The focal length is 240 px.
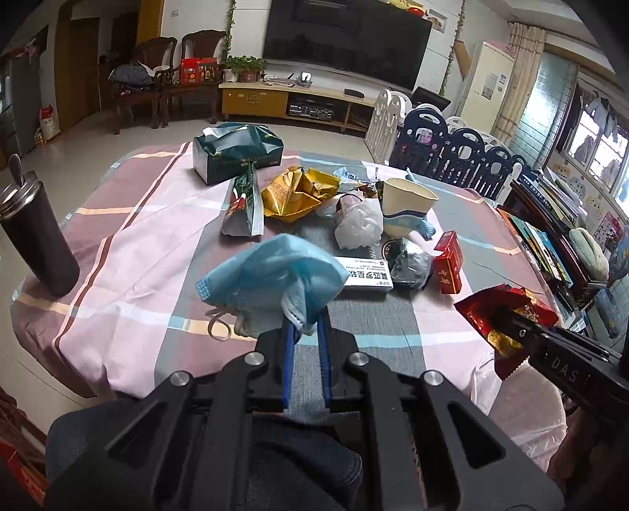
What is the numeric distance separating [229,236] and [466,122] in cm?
293.5

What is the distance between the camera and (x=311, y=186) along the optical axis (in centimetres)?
32.8

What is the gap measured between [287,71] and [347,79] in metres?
0.65

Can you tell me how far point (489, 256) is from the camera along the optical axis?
1.291 ft

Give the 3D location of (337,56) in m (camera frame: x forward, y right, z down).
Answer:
(1.885, 0.344, -2.041)

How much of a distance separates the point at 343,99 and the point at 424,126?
974 mm

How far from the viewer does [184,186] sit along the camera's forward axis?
38.6cm

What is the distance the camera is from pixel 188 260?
27.0 centimetres

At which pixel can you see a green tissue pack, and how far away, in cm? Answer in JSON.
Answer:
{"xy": [236, 151], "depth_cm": 38.6}

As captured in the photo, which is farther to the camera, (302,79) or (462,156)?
(302,79)

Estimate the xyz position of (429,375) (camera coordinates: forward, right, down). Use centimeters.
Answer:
(6.2, 4.0, 3.9)

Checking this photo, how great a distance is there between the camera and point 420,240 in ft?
1.27

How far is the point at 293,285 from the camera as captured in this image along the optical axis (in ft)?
0.36

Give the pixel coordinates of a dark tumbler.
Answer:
(37,240)

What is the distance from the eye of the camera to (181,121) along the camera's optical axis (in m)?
2.04

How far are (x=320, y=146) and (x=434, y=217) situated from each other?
5.395 feet

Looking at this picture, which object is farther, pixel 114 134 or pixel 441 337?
pixel 114 134

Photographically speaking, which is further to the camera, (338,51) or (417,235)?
(338,51)

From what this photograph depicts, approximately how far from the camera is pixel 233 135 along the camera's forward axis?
1.277ft

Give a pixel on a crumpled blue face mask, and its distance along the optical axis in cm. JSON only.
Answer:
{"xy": [271, 279], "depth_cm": 11.5}
